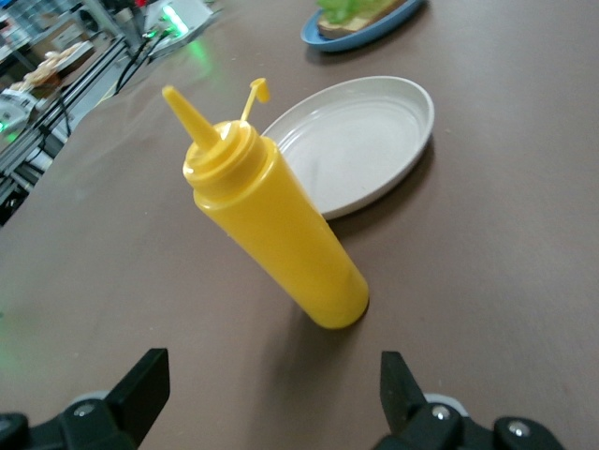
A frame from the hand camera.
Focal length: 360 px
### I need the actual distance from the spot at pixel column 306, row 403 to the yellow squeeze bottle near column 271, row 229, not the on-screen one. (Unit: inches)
5.0 in

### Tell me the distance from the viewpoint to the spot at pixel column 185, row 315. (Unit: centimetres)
32.5 cm

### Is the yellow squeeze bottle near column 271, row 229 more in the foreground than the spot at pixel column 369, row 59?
yes

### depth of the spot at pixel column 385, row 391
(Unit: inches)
5.4 in

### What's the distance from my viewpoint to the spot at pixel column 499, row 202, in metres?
0.255 m

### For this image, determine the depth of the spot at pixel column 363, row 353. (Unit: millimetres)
230 mm

